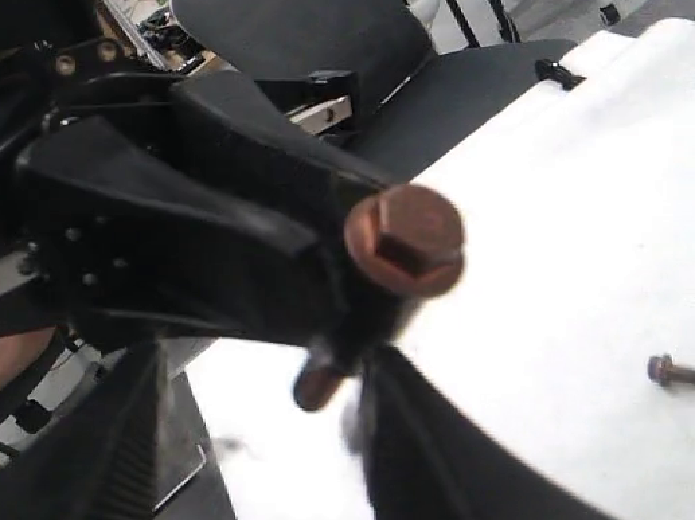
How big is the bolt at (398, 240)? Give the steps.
True size ≈ 1.9 cm
Edge pixels: (346, 240), (463, 240)
Apparent size = 463 − 346 = 117 px
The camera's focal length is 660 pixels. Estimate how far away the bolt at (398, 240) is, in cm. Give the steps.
Depth = focal length × true size ÷ apparent size = 660 × 1.9 ÷ 117 = 10.7 cm
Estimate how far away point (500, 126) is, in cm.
71.9
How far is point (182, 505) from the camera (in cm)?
58.4
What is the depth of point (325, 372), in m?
0.12
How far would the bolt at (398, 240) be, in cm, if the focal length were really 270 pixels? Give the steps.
Depth = focal length × true size ÷ apparent size = 270 × 1.9 ÷ 117 = 4.4 cm
